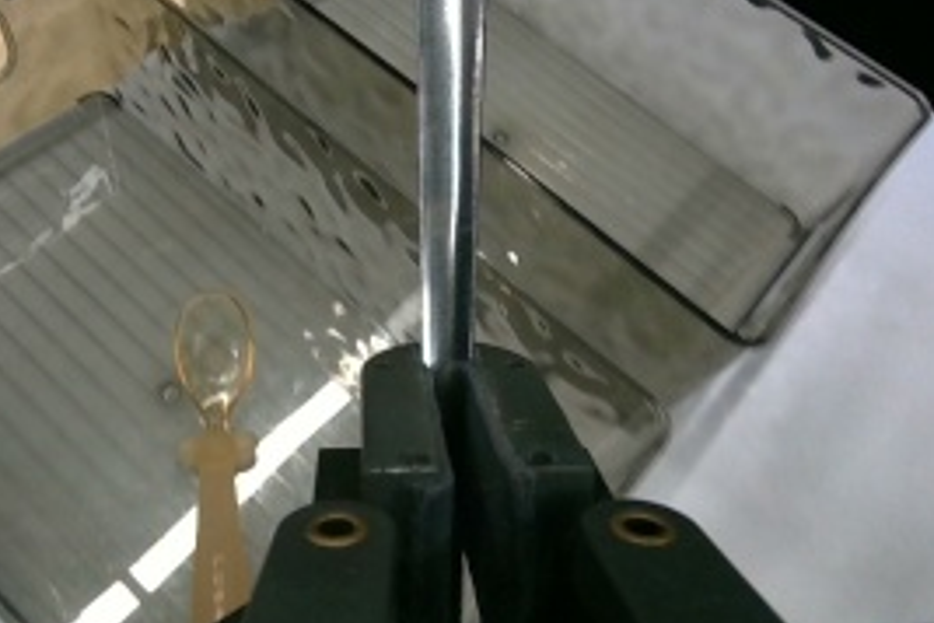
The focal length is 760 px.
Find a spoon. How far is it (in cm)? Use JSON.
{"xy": [215, 327], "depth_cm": 28.3}
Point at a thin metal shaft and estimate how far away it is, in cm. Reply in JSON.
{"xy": [449, 334], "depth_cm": 8.9}
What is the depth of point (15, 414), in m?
0.257
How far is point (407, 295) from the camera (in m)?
0.267
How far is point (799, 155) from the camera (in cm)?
33.0
